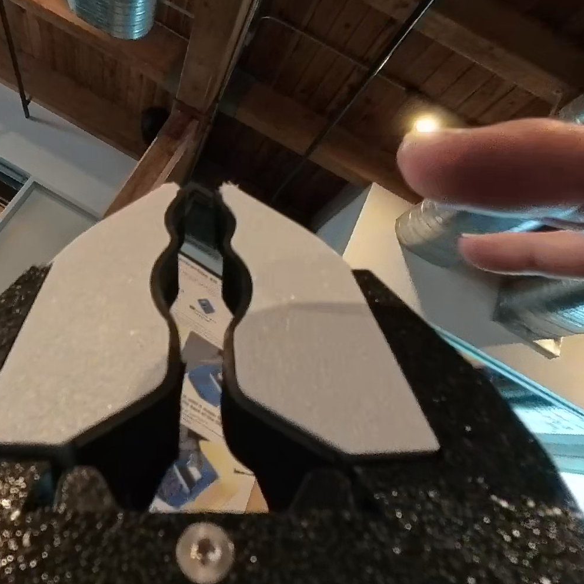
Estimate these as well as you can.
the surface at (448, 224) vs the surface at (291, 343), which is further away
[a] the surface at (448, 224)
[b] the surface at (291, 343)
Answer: a
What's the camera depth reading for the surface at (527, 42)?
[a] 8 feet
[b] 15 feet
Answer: a
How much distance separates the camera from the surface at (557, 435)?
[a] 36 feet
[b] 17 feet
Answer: b
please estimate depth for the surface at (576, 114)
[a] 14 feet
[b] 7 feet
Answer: b
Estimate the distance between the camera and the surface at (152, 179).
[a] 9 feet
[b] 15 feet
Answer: a
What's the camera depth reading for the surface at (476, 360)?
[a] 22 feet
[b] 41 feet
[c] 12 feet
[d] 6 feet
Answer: c
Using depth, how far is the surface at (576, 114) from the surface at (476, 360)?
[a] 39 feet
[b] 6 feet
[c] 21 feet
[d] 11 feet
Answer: b
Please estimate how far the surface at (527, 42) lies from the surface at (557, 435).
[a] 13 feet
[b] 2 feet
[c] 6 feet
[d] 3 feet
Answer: a
